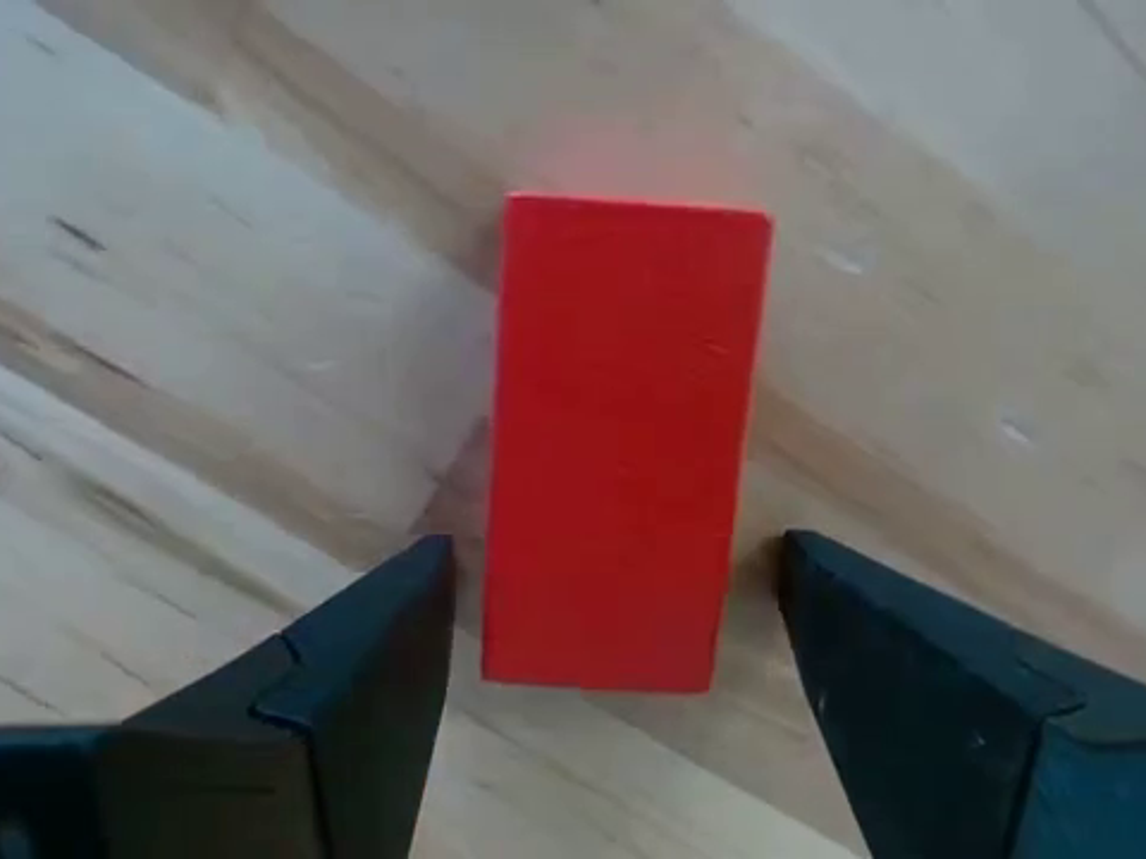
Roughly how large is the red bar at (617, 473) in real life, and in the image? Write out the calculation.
Real size ≈ 6.0 cm
Endpoints: (600, 690), (640, 200)
Size in the image = √((640 - 600)² + (690 - 200)²) = 492 px
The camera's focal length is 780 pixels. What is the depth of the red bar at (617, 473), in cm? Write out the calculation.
Depth = focal length · real size / size in the image = 780 · 6.0 / 492 = 9.5 cm
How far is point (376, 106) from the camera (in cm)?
9.4
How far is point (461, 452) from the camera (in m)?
0.105
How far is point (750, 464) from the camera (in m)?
0.104
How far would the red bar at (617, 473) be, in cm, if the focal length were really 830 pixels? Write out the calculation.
Depth = focal length · real size / size in the image = 830 · 6.0 / 492 = 10.1 cm
